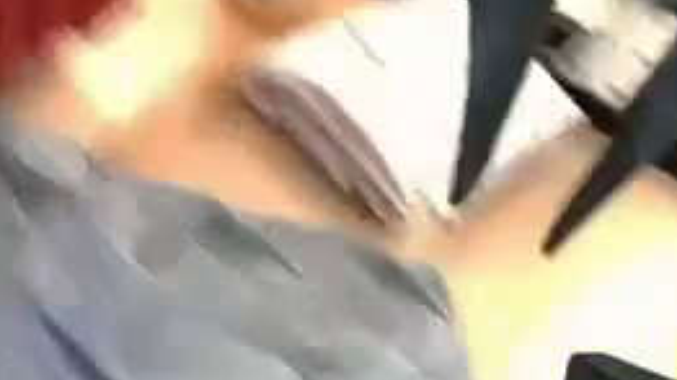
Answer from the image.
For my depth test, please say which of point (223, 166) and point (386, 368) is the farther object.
point (223, 166)
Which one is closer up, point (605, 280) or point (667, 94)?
point (667, 94)
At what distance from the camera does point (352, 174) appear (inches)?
19.2 in
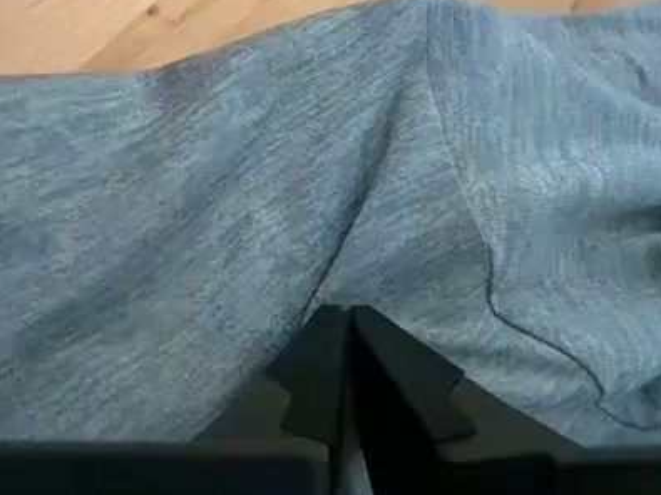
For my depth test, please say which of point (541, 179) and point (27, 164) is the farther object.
point (541, 179)
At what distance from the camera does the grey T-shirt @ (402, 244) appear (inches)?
4.4 in
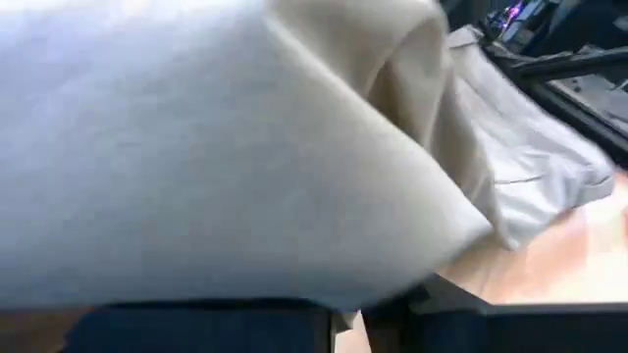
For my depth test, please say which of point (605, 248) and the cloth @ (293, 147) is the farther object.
point (605, 248)
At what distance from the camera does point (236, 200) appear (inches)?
2.2 in
